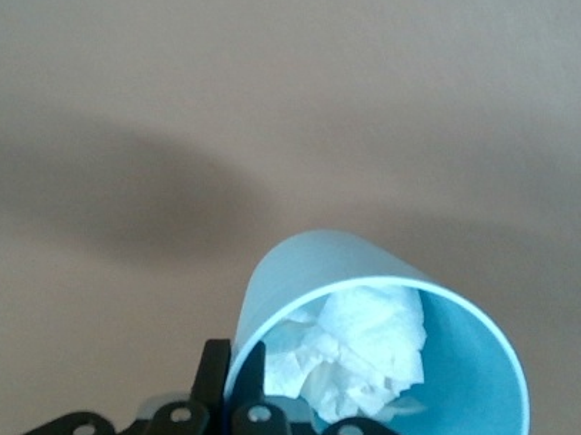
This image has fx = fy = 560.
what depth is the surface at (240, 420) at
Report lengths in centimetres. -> Roughly 11.9 cm
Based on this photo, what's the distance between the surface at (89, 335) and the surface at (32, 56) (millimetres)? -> Roughly 162 mm
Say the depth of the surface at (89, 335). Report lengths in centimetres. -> Roughly 32.5 cm
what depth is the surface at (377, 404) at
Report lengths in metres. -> Roughly 0.181 m
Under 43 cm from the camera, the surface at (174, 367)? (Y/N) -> Y
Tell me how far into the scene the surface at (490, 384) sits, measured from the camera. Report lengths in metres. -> Roughly 0.162 m
